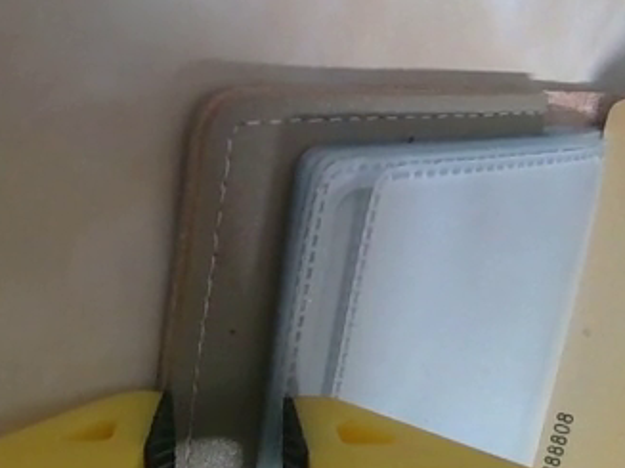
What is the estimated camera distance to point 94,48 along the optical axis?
7.3 centimetres

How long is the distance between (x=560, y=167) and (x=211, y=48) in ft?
0.182

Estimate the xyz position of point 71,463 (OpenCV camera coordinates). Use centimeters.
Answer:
(-2.3, 2.2, 7.2)

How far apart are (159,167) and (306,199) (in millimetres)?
17

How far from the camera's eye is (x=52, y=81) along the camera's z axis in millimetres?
71

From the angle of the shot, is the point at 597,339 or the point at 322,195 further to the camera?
the point at 597,339

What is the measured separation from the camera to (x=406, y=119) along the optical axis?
3.91 inches

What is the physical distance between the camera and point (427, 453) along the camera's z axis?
0.254 feet

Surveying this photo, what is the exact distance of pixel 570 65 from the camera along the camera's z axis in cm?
12.0

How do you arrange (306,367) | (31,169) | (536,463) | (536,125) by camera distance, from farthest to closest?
(536,463) > (536,125) > (306,367) > (31,169)

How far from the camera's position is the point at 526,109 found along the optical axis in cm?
11.5

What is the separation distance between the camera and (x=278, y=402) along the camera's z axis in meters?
0.096

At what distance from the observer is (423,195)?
9.5 cm

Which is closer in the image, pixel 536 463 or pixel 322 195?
pixel 322 195

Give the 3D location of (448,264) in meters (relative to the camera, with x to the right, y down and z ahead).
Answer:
(0.018, 0.004, 0.103)

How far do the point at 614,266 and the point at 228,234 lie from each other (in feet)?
0.227

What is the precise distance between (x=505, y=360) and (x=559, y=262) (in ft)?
0.055

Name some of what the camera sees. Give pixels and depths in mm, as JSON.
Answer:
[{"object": "card holder", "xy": [446, 302], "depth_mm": 106}]
